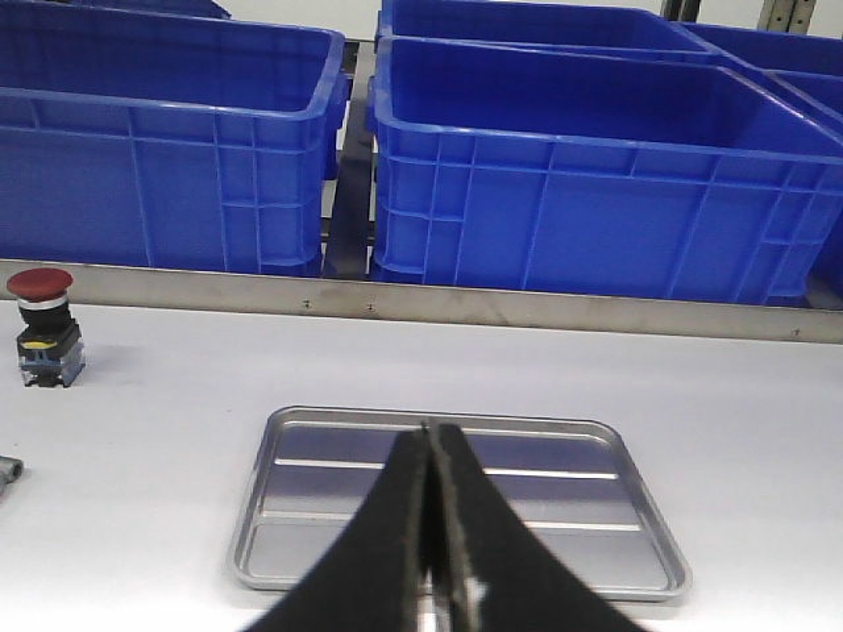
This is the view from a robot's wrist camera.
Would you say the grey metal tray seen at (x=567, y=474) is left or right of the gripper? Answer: I'm going with right.
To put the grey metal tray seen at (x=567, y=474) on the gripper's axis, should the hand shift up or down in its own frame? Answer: It's down.
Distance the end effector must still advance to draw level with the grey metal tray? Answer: It's 25.2 centimeters.
